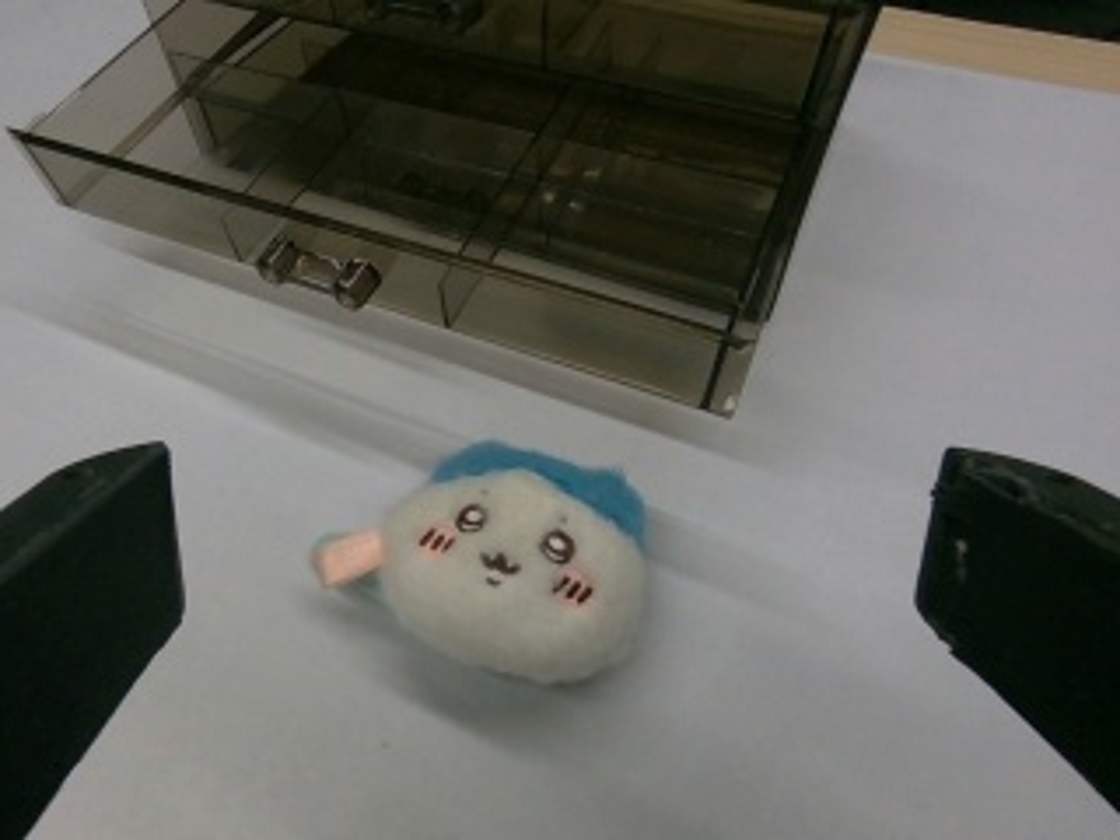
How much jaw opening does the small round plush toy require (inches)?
2.5 inches
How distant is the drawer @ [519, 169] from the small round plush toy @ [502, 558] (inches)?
5.2 inches
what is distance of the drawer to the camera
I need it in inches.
9.5 inches
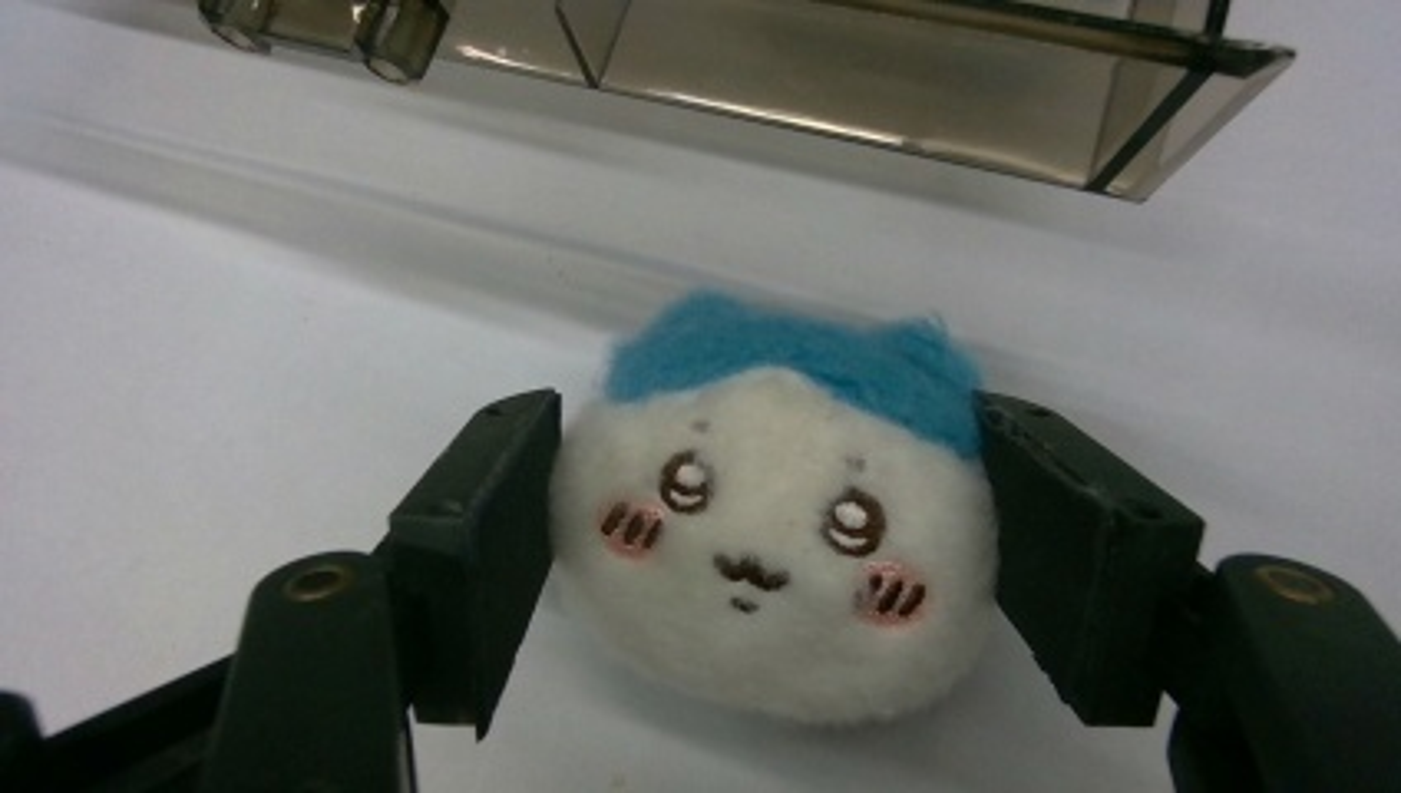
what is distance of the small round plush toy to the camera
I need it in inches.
3.0 inches
